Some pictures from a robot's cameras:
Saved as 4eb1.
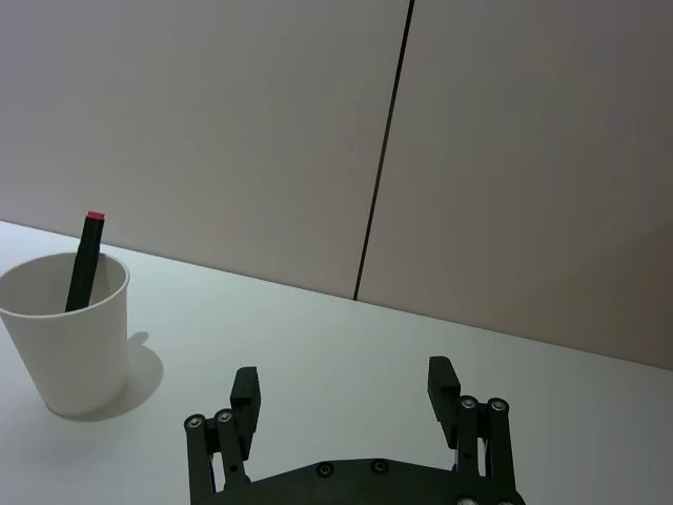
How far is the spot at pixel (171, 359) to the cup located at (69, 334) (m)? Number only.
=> 0.130
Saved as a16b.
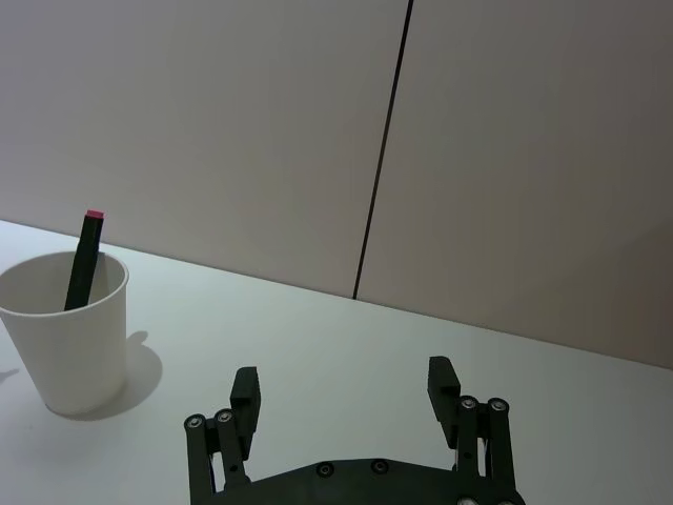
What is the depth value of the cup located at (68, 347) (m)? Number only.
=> 0.299
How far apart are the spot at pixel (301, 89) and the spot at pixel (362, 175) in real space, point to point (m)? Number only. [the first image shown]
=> 0.110
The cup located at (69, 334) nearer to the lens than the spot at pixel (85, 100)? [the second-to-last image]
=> yes
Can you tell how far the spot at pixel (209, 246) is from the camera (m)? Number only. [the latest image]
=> 0.542
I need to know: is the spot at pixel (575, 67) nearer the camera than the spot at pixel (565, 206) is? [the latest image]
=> yes
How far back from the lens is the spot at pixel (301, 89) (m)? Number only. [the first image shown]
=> 0.425
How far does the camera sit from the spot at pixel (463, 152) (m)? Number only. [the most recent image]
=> 0.421
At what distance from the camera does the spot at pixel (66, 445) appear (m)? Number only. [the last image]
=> 0.321
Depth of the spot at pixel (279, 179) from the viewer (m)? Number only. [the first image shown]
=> 0.477
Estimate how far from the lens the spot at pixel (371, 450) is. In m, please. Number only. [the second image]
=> 0.357
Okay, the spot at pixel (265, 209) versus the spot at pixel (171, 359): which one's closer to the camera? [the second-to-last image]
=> spot at pixel (171, 359)
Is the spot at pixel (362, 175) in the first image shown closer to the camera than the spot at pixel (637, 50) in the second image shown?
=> no
